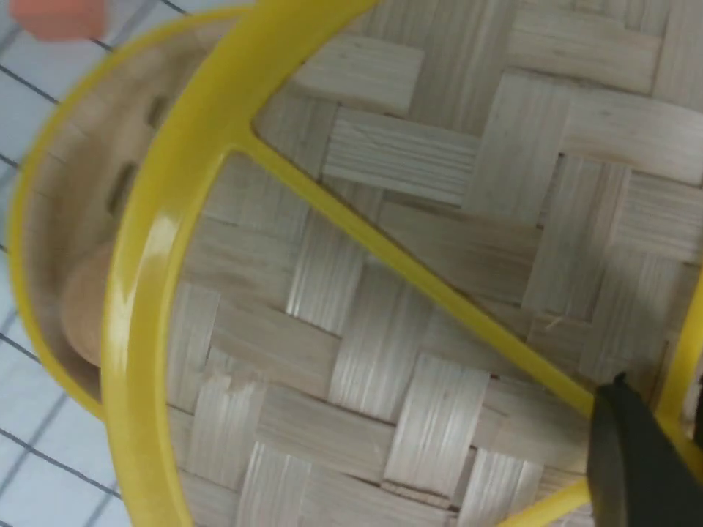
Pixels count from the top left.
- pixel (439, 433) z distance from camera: 13.9 cm
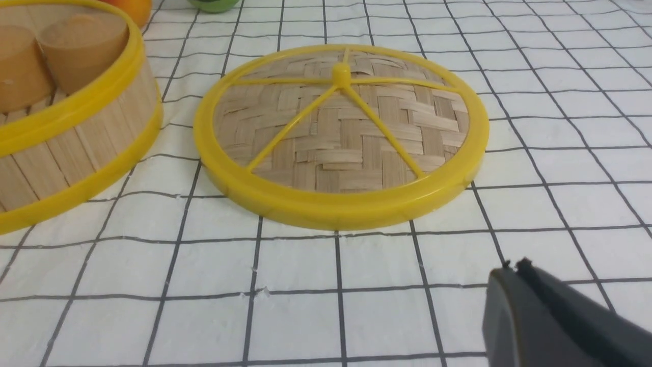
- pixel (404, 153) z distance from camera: 30.9 cm
